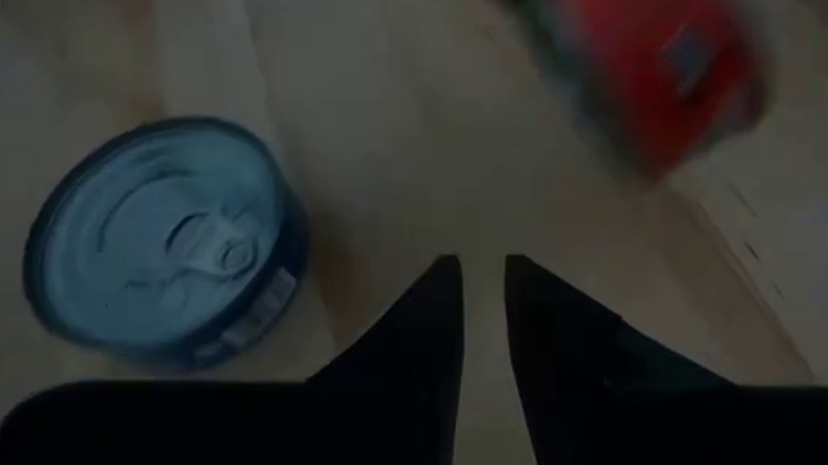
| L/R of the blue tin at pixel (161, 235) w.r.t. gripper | Left |
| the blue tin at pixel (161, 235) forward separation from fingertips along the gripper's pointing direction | 5.3 cm |
